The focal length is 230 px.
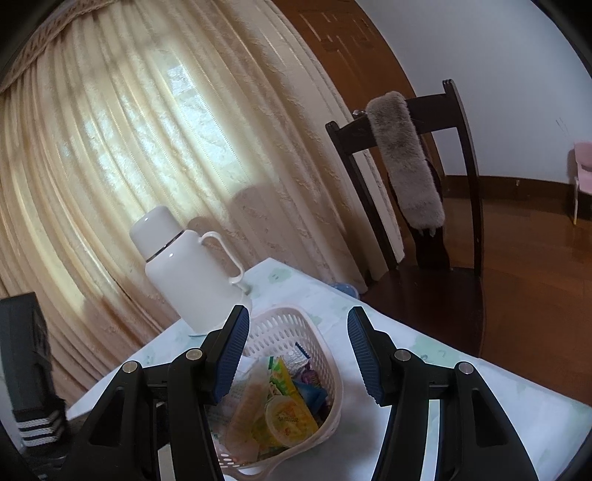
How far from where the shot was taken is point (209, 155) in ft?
2.721

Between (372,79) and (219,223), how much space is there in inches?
55.71

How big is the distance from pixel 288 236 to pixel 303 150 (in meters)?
0.414

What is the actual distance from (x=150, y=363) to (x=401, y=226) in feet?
5.035

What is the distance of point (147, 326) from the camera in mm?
795

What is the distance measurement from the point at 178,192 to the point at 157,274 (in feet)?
2.122

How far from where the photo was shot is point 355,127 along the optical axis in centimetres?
54.9

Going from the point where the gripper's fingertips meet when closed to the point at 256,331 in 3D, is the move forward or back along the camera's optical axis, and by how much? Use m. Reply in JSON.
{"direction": "forward", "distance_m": 0.116}

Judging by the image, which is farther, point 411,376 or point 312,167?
point 312,167

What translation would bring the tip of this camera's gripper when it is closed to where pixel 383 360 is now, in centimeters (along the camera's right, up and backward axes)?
(3.1, -0.4, 5.6)

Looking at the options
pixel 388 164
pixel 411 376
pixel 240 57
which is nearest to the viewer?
pixel 411 376

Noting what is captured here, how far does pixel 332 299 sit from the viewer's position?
0.324 meters

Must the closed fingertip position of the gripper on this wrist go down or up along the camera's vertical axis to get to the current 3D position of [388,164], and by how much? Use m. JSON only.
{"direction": "up", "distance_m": 0.252}

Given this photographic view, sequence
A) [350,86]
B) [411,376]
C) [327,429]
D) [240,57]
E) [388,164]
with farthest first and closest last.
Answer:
1. [350,86]
2. [240,57]
3. [388,164]
4. [327,429]
5. [411,376]

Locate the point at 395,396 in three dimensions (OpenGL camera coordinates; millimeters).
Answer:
(33, -49, -60)

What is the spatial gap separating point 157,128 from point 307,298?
2.818 ft

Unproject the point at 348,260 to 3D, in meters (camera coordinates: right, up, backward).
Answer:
(0.281, -0.054, -1.217)

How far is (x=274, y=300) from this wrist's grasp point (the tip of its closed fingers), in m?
0.267

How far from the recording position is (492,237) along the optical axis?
41.06 inches

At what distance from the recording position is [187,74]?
680 millimetres

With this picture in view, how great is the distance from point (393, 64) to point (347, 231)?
1.482 m

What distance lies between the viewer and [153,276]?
313 mm

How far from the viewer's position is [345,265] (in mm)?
1209

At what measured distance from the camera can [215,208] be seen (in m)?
0.829

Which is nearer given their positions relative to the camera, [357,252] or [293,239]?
[293,239]

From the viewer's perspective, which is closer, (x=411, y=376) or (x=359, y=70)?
(x=411, y=376)

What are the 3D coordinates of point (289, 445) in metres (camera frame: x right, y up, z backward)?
(-0.005, -0.130, -0.110)
